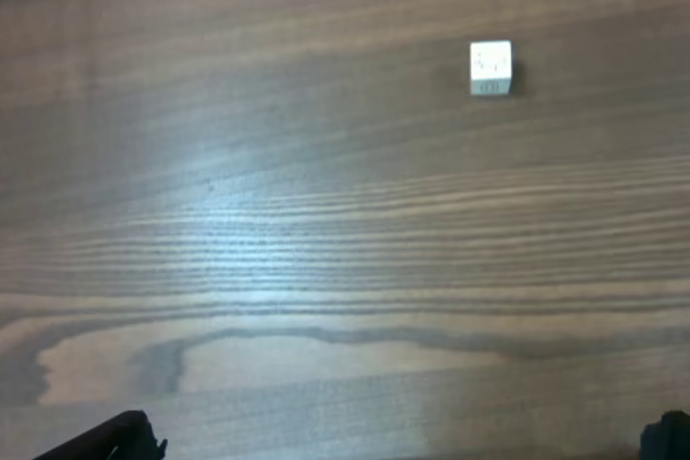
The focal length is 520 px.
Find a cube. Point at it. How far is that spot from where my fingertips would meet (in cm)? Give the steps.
Where the fingertips would meet: pixel (404, 438), depth ≈ 9.5 cm
Cube: pixel (489, 53), depth ≈ 38.1 cm
Ahead = object depth - fingertip depth = 38.1 - 9.5 = 28.6 cm
Right of the fingertips ≈ 6.0 cm
Down from the fingertips ≈ -18.3 cm
Straight-line distance = √(ahead² + right² + down²) = √(28.6² + 6.0² + (-18.3)²) = 34.5 cm
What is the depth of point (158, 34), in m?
0.462
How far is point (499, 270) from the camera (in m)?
0.403
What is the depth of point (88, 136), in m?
0.457
